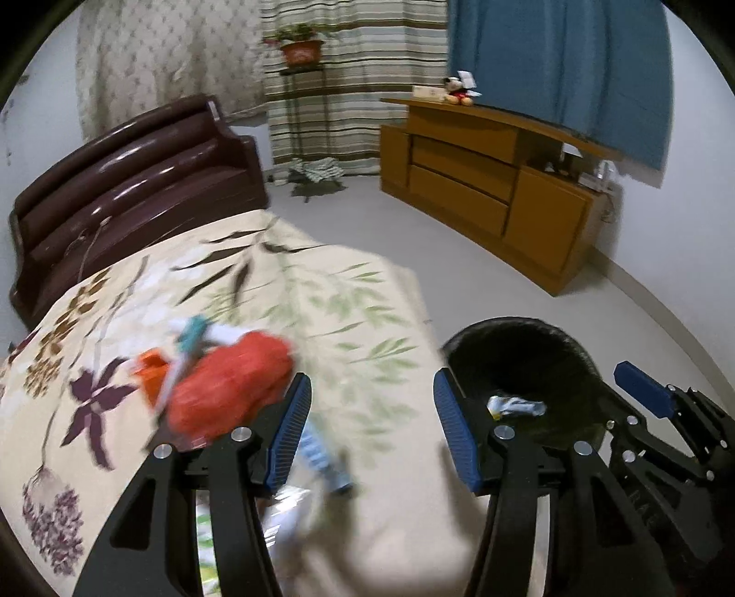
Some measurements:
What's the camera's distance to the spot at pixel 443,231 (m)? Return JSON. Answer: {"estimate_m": 1.466}
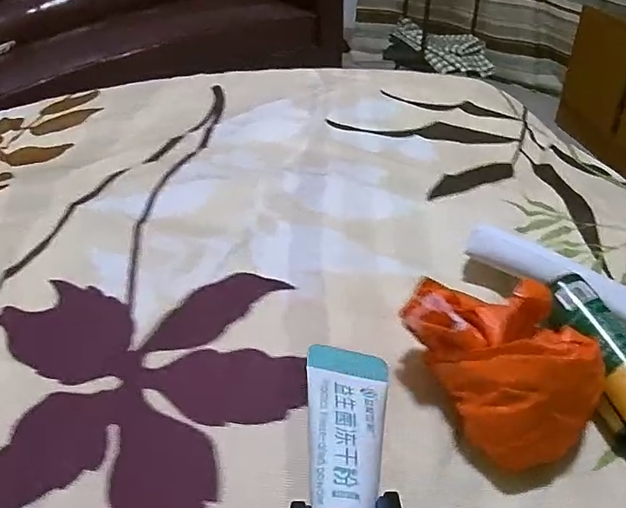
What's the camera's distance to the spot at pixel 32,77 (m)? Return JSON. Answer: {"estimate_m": 1.306}
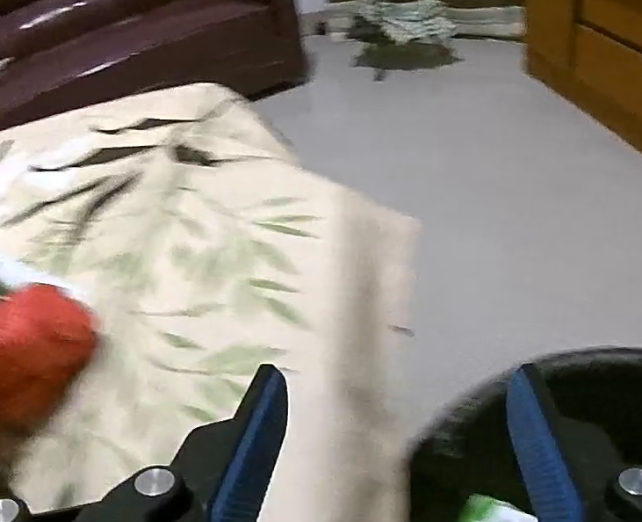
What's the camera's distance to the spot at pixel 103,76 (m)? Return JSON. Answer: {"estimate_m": 1.552}
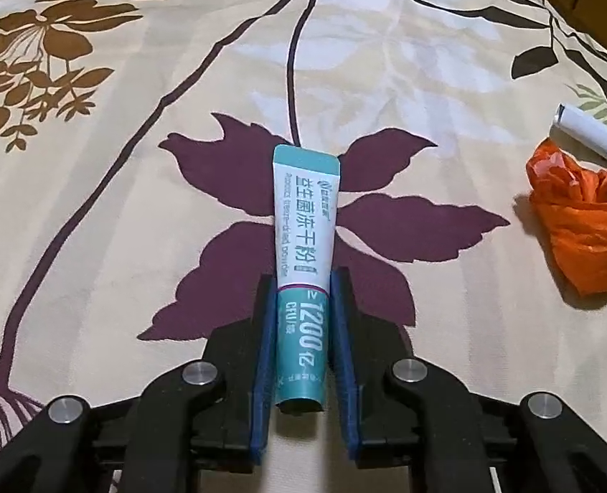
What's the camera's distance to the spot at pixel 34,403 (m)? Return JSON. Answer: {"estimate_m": 0.110}
